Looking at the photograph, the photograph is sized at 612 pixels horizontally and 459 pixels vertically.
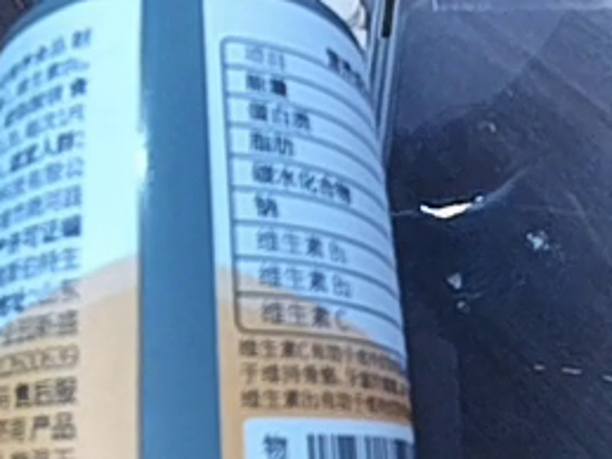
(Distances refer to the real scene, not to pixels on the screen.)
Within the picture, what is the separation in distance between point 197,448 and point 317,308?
0.018m

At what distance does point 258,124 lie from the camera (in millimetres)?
80

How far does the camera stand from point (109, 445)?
65mm

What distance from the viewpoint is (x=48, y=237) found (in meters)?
0.074

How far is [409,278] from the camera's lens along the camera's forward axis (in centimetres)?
17.7

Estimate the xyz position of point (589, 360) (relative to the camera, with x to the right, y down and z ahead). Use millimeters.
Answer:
(63, 30, 171)

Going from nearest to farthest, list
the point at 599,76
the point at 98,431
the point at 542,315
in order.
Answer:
the point at 98,431 < the point at 542,315 < the point at 599,76

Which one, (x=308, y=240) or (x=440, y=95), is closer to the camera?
(x=308, y=240)

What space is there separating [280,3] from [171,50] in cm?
1.5

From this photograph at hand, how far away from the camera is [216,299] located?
71 millimetres

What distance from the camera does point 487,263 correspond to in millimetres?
178

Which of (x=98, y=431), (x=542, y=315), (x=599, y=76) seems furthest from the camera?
(x=599, y=76)

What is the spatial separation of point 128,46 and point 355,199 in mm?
29

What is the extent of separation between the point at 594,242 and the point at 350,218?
11.6 cm

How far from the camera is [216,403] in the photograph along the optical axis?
6.7 centimetres

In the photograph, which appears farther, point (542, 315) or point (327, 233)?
point (542, 315)

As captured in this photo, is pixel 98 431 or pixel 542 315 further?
pixel 542 315

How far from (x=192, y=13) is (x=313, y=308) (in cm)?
3.4

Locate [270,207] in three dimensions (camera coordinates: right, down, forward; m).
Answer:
(-0.003, -0.002, 0.077)

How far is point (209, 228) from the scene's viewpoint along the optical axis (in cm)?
7.3

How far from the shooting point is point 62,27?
0.276 ft

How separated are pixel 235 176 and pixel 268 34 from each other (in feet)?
0.060

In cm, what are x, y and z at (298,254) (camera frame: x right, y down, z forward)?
(-0.1, 0.2, 7.6)
